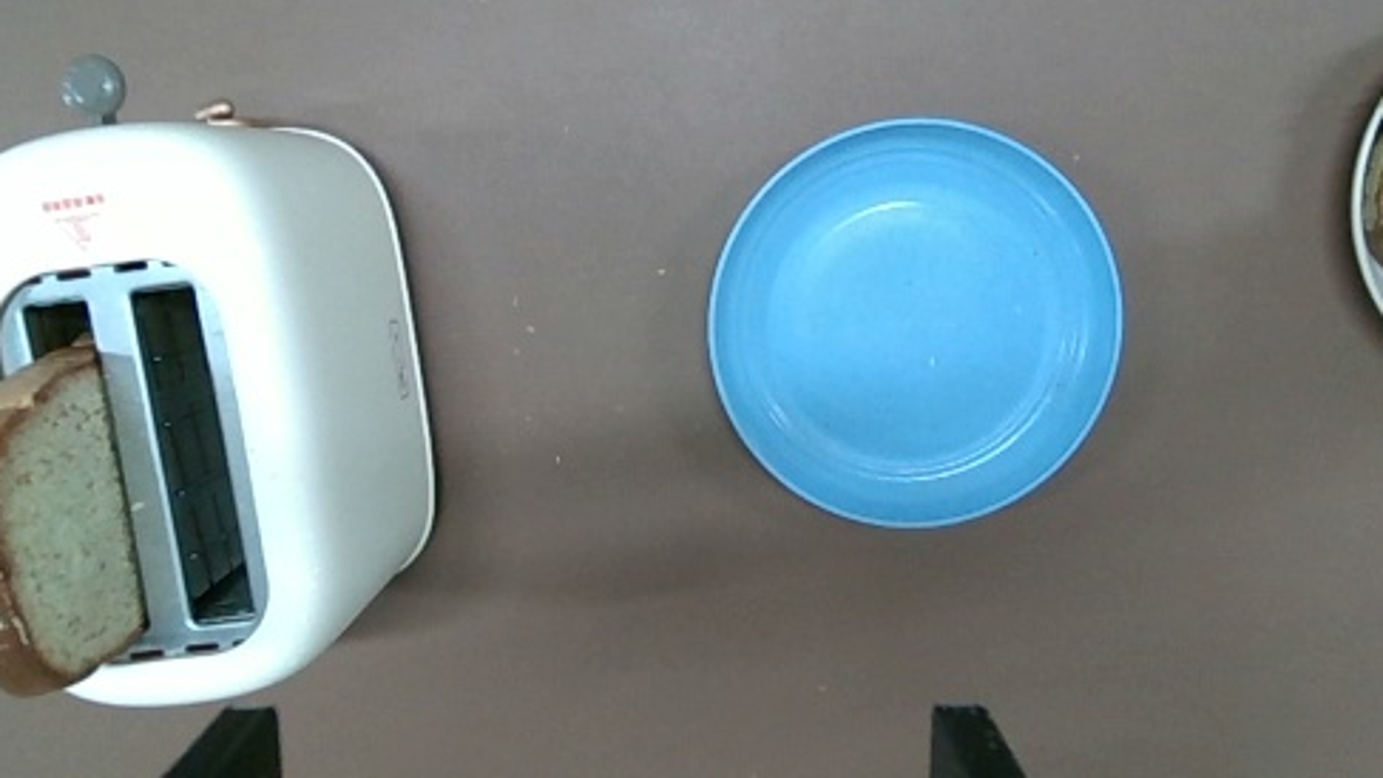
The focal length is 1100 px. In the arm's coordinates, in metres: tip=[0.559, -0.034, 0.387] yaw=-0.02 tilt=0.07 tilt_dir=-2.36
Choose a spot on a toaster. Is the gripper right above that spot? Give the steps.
Toaster: at (220, 245)
Where the gripper would land: (699, 326)
Offset right in the picture ≈ -0.167 m
Offset up in the picture ≈ 0.057 m
Picture right, in the arm's axes = (cos(yaw), sin(yaw)) = (cos(-0.02), sin(-0.02)) = (1.000, -0.020)
Picture up, in the arm's axes = (-sin(yaw), cos(yaw)) = (0.020, 1.000)
Move = offset right × picture right + offset up × picture up = -0.167 × (1.000, -0.020) + 0.057 × (0.020, 1.000) = (-0.166, 0.060) m
New position = tip + move = (0.559, -0.034) + (-0.166, 0.060) = (0.393, 0.026) m
Distance to move = √((-0.166)² + 0.060²) = 0.177 m
Lined up (within 0.02 m)? 0.177 ≥ 0.02, so no
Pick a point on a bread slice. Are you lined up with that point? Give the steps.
Bread slice: at (29, 498)
Where the gripper would land: (699, 326)
Offset right in the picture ≈ -0.211 m
Offset up in the picture ≈ -0.020 m
Picture right, in the arm's axes = (cos(yaw), sin(yaw)) = (cos(-0.02), sin(-0.02)) = (1.000, -0.020)
Picture up, in the arm's axes = (-sin(yaw), cos(yaw)) = (0.020, 1.000)
Move = offset right × picture right + offset up × picture up = -0.211 × (1.000, -0.020) + (-0.020) × (0.020, 1.000) = (-0.211, -0.016) m
New position = tip + move = (0.559, -0.034) + (-0.211, -0.016) = (0.348, -0.050) m
Distance to move = √((-0.211)² + (-0.016)²) = 0.212 m
Lined up (within 0.02 m)? 0.212 ≥ 0.02, so no
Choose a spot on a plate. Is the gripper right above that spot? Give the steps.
Plate: at (918, 302)
Where the gripper would land: (699, 326)
Offset right in the picture ≈ 0.110 m
Offset up in the picture ≈ 0.011 m
Picture right, in the arm's axes = (cos(yaw), sin(yaw)) = (cos(-0.02), sin(-0.02)) = (1.000, -0.020)
Picture up, in the arm's axes = (-sin(yaw), cos(yaw)) = (0.020, 1.000)
Move = offset right × picture right + offset up × picture up = 0.110 × (1.000, -0.020) + 0.011 × (0.020, 1.000) = (0.110, 0.009) m
New position = tip + move = (0.559, -0.034) + (0.110, 0.009) = (0.669, -0.025) m
Distance to move = √(0.110² + 0.009²) = 0.110 m
Lined up (within 0.02 m)? 0.110 ≥ 0.02, so no
